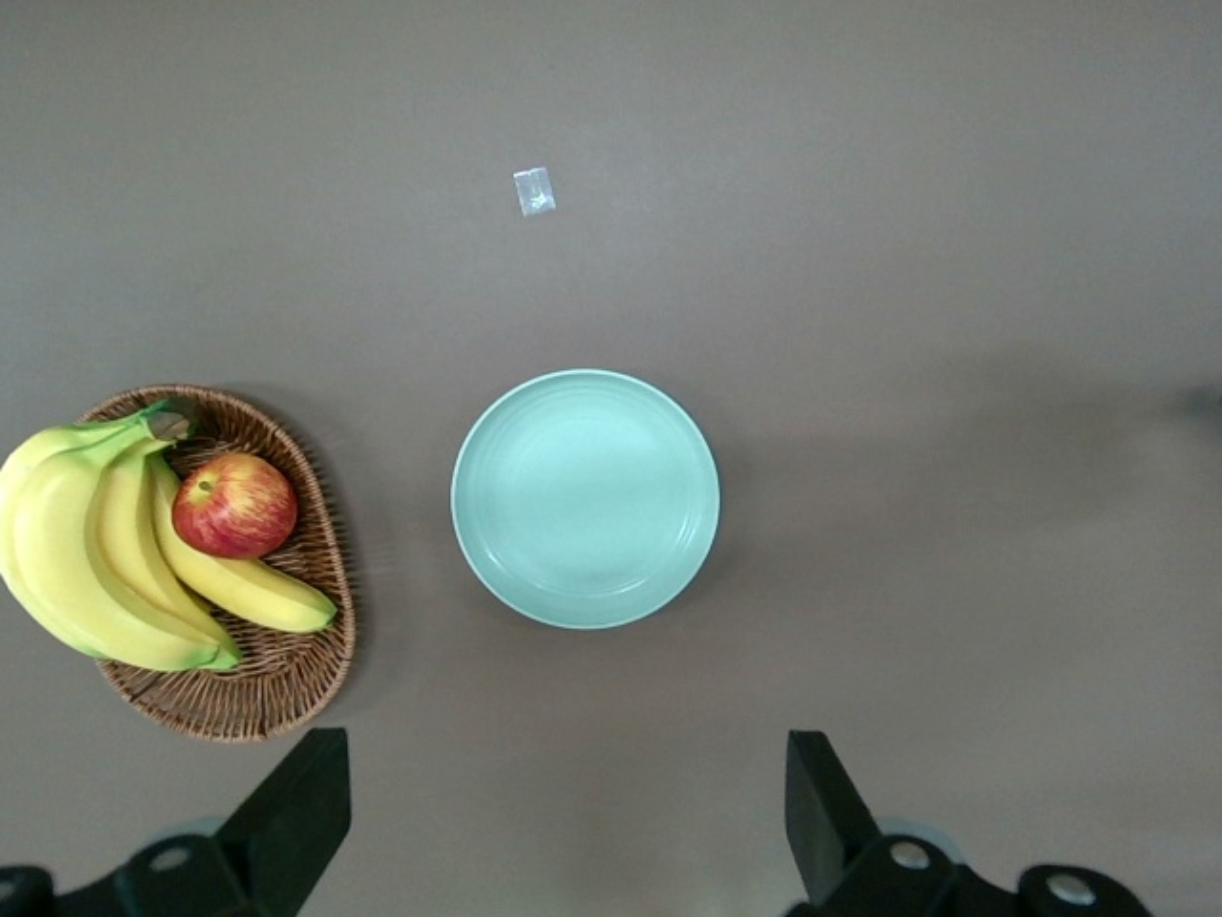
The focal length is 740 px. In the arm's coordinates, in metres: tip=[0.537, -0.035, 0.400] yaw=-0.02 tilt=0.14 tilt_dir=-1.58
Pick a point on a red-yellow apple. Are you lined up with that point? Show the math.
Red-yellow apple: pixel (235, 507)
Where the gripper would land: (602, 430)
Gap right in the picture ≈ -0.246 m
Gap up in the picture ≈ -0.034 m
Picture right, in the arm's axes = (cos(yaw), sin(yaw)) = (cos(-0.02), sin(-0.02)) = (1.000, -0.020)
Picture up, in the arm's axes = (-sin(yaw), cos(yaw)) = (0.020, 1.000)
Move = gap right × picture right + gap up × picture up = -0.246 × (1.000, -0.020) + (-0.034) × (0.020, 1.000) = (-0.247, -0.029) m
New position = tip + move = (0.537, -0.035) + (-0.247, -0.029) = (0.290, -0.064) m
Length of the move = √((-0.247)² + (-0.029)²) = 0.249 m
Lined up (within 0.02 m)? 0.249 ≥ 0.02, so no
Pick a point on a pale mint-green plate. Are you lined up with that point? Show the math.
Pale mint-green plate: pixel (583, 495)
Where the gripper would land: (602, 430)
Gap right in the picture ≈ -0.016 m
Gap up in the picture ≈ -0.050 m
Picture right, in the arm's axes = (cos(yaw), sin(yaw)) = (cos(-0.02), sin(-0.02)) = (1.000, -0.020)
Picture up, in the arm's axes = (-sin(yaw), cos(yaw)) = (0.020, 1.000)
Move = gap right × picture right + gap up × picture up = -0.016 × (1.000, -0.020) + (-0.050) × (0.020, 1.000) = (-0.017, -0.050) m
New position = tip + move = (0.537, -0.035) + (-0.017, -0.050) = (0.520, -0.085) m
Length of the move = √((-0.017)² + (-0.050)²) = 0.053 m
Lined up (within 0.02 m)? 0.053 ≥ 0.02, so no
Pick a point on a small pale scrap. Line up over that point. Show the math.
Small pale scrap: pixel (537, 199)
Where the gripper would land: (602, 430)
Gap right in the picture ≈ -0.041 m
Gap up in the picture ≈ 0.167 m
Picture right, in the arm's axes = (cos(yaw), sin(yaw)) = (cos(-0.02), sin(-0.02)) = (1.000, -0.020)
Picture up, in the arm's axes = (-sin(yaw), cos(yaw)) = (0.020, 1.000)
Move = gap right × picture right + gap up × picture up = -0.041 × (1.000, -0.020) + 0.167 × (0.020, 1.000) = (-0.038, 0.168) m
New position = tip + move = (0.537, -0.035) + (-0.038, 0.168) = (0.499, 0.133) m
Length of the move = √((-0.038)² + 0.168²) = 0.172 m
Already lined up (within 0.02 m)? 0.172 ≥ 0.02, so no
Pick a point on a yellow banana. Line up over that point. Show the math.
Yellow banana: pixel (252, 591)
Where the gripper would land: (602, 430)
Gap right in the picture ≈ -0.254 m
Gap up in the picture ≈ -0.102 m
Picture right, in the arm's axes = (cos(yaw), sin(yaw)) = (cos(-0.02), sin(-0.02)) = (1.000, -0.020)
Picture up, in the arm's axes = (-sin(yaw), cos(yaw)) = (0.020, 1.000)
Move = gap right × picture right + gap up × picture up = -0.254 × (1.000, -0.020) + (-0.102) × (0.020, 1.000) = (-0.256, -0.097) m
New position = tip + move = (0.537, -0.035) + (-0.256, -0.097) = (0.281, -0.132) m
Length of the move = √((-0.256)² + (-0.097)²) = 0.274 m
Already lined up (within 0.02 m)? 0.274 ≥ 0.02, so no
